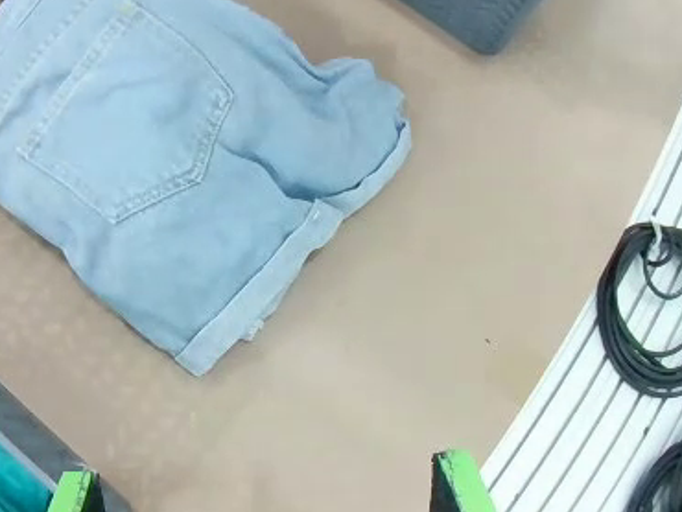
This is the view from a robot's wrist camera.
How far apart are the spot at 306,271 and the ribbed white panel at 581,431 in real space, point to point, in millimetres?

352 mm

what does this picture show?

it's a view from a gripper looking down at folded-cuff denim shorts on a tan surface, next to a white slatted panel with coiled cables.

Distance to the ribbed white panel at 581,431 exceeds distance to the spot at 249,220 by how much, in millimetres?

211 mm

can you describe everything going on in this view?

a pair of light blue denim shorts with rolled cuffs lies on a plain tan surface. a white ribbed panel with coiled black cables runs along the right side, and there's a dark item at the top and something teal in the bottom left corner. two bright green gripper tips poke in at the bottom edge.

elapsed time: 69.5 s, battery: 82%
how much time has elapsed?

69.5 seconds

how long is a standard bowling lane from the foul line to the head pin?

it's 60 feet, or about 18.3 meters.

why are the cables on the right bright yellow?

they're actually black, not yellow.

